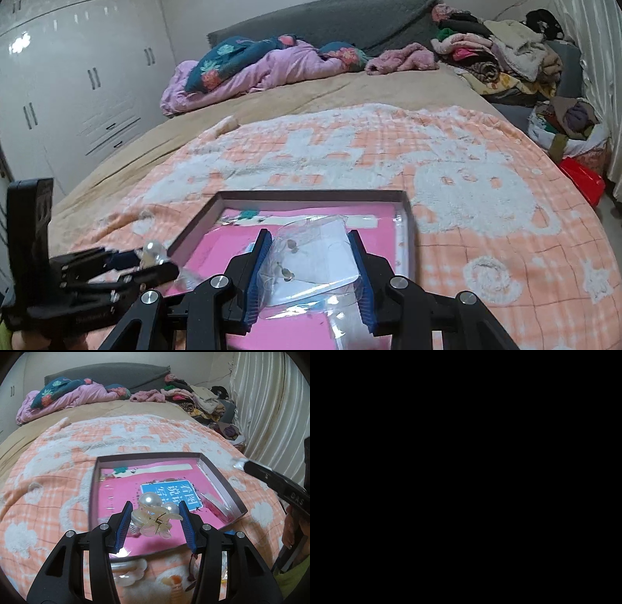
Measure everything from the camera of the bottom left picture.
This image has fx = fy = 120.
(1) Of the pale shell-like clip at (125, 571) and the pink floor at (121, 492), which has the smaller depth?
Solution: pale shell-like clip
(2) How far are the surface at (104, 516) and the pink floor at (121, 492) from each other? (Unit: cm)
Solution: 6.4
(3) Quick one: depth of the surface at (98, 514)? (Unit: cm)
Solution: 19.5
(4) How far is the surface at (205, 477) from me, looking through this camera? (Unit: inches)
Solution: 12.6
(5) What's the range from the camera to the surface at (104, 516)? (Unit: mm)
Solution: 195
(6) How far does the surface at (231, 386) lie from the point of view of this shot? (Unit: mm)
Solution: 1184
